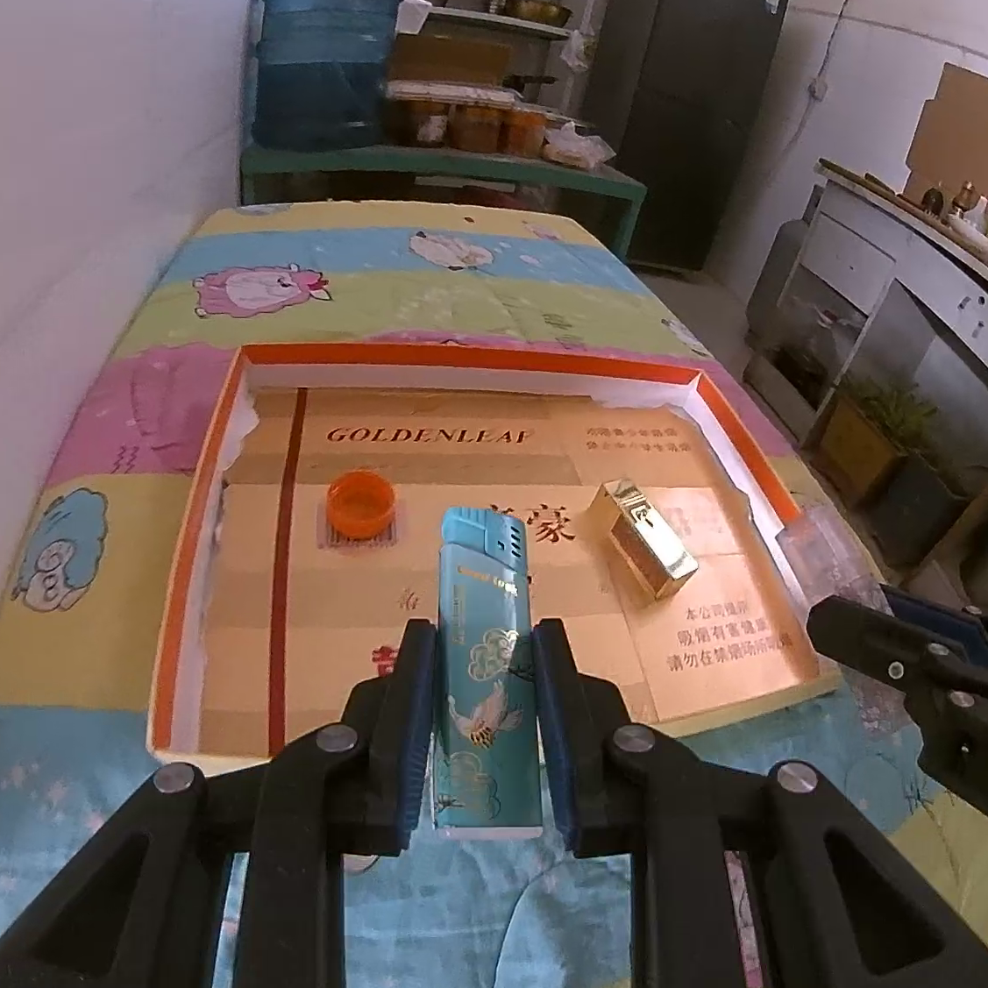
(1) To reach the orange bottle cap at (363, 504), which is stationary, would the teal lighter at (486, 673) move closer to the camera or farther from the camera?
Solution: farther
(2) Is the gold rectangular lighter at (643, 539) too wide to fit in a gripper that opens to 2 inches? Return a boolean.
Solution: false
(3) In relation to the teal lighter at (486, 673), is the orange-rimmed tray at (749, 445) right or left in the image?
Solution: right
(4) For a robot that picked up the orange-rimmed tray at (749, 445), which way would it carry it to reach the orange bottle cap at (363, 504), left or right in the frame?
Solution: left
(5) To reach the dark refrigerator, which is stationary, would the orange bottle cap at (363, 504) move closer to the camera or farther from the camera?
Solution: farther
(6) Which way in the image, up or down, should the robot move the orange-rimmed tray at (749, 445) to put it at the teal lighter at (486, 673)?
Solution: down
